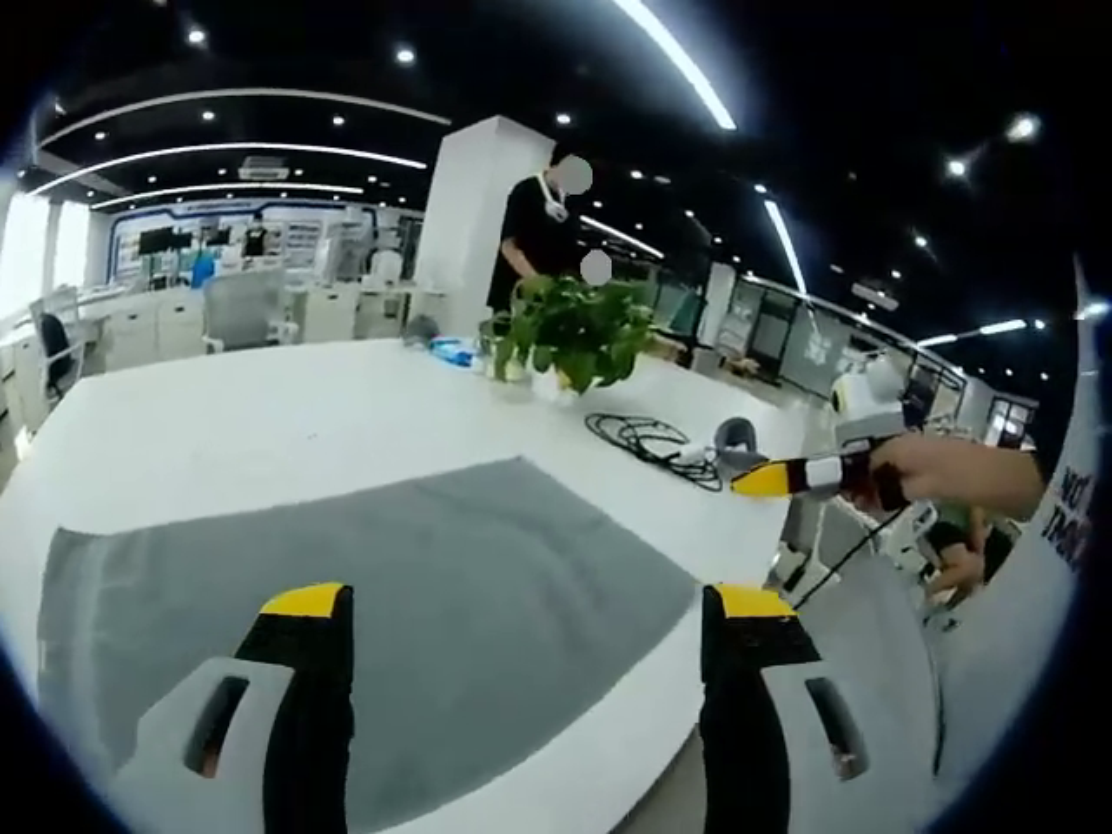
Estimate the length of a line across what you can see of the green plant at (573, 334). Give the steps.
True size ≈ 37.1 cm
Endpoints: (483, 325), (647, 343)
Apparent size = sqrt((647 - 483)^2 + (343 - 325)^2) = 165 px
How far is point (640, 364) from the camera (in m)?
1.549
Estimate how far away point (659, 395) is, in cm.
113.2
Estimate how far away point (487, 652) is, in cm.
25.7
